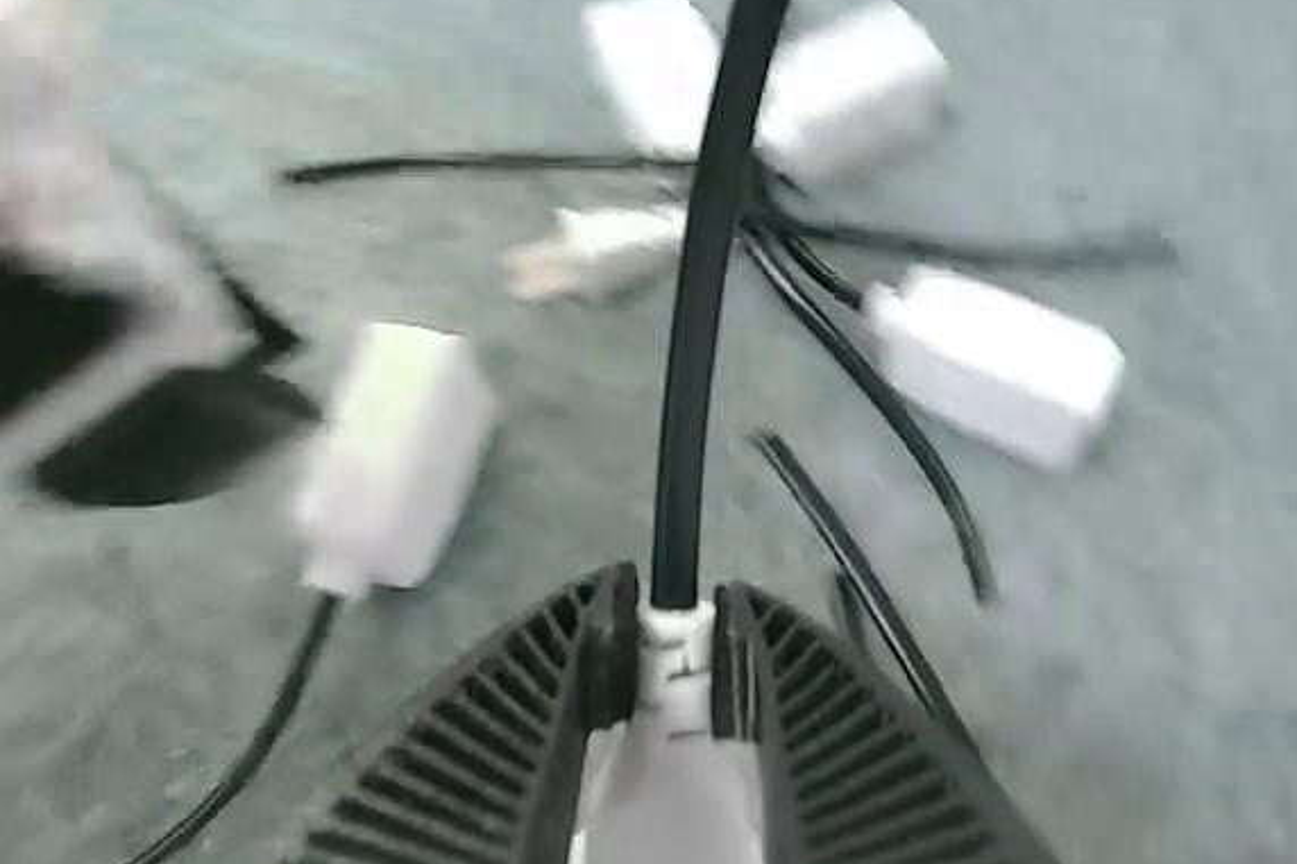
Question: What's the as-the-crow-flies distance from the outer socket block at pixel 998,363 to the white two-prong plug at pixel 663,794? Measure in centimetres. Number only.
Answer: 14.5

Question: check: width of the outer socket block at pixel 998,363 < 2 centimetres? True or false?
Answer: false

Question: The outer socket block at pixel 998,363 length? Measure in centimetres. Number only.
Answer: 6.3

